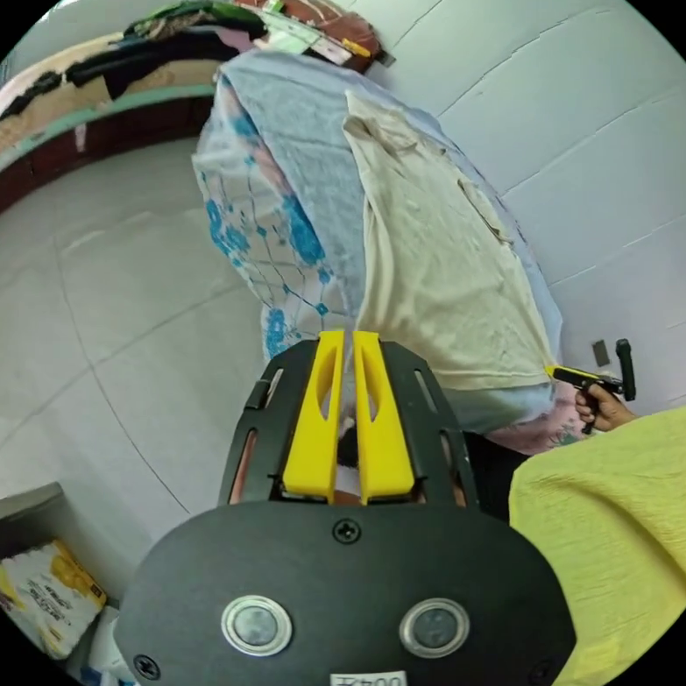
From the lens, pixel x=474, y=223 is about 22.7 in away.
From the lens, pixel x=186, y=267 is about 42.2 in away.
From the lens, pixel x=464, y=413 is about 14.8 in away.
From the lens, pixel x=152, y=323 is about 36.0 in away.
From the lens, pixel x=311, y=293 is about 12.4 in away.
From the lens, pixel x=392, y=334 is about 10.8 in away.
